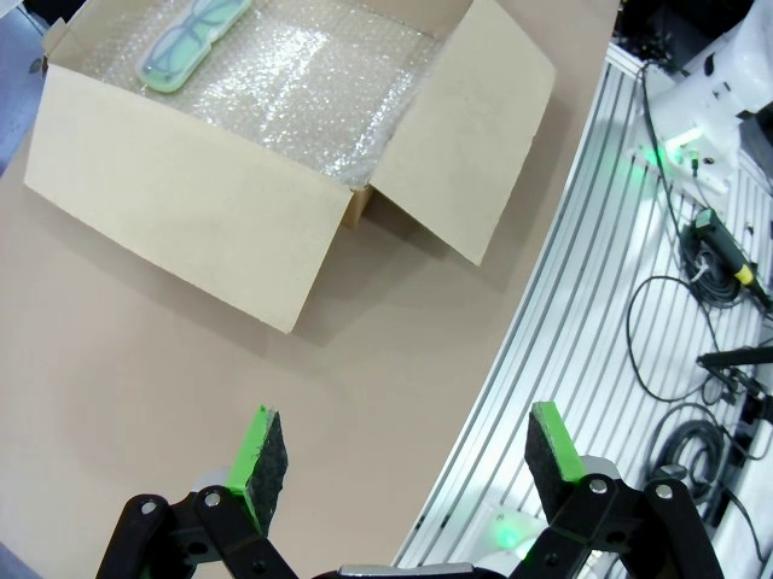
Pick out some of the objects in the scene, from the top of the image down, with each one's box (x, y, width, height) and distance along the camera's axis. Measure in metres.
- open cardboard box: [25, 0, 529, 332]; 0.322 m
- clear bubble wrap: [82, 0, 359, 188]; 0.412 m

